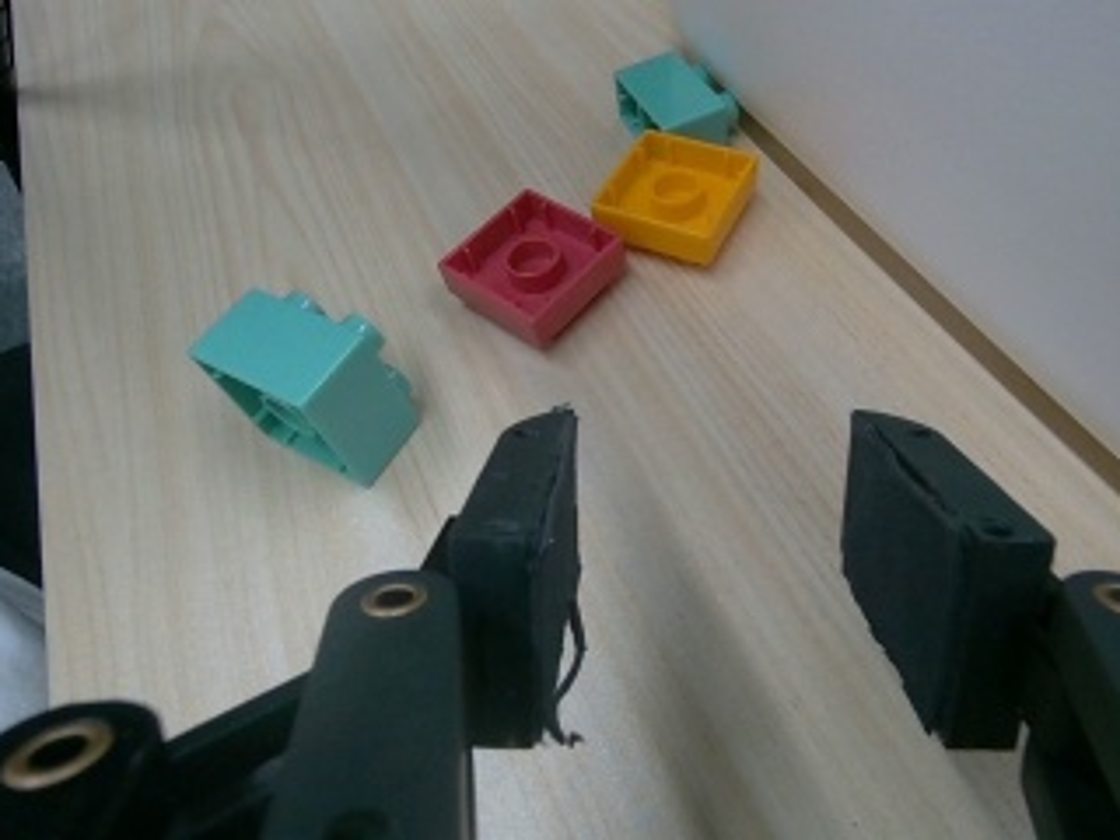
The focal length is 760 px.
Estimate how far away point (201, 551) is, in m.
0.158
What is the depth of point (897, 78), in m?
0.146
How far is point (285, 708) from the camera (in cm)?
6.5
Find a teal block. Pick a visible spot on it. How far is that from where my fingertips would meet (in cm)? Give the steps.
Where the fingertips would meet: at (706, 463), depth ≈ 11.2 cm
Teal block: at (295, 362), depth ≈ 14.2 cm
Ahead = object depth - fingertip depth = 14.2 - 11.2 = 3.0 cm
Right of the fingertips ≈ -7.5 cm
Down from the fingertips ≈ -1.7 cm
Distance = √(ahead² + right² + down²) = √(3.0² + (-7.5)² + (-1.7)²) = 8.3 cm
